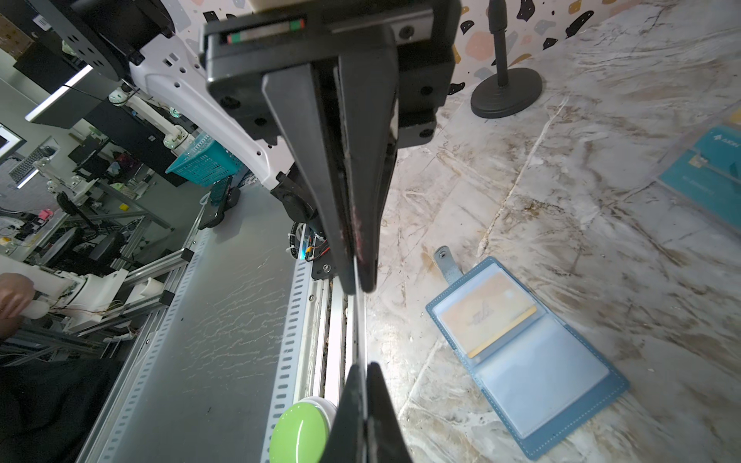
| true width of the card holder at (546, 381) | 10 centimetres |
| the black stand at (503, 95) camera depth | 46 centimetres |
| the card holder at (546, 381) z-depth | 24 centimetres |
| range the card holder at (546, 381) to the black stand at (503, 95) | 42 centimetres |
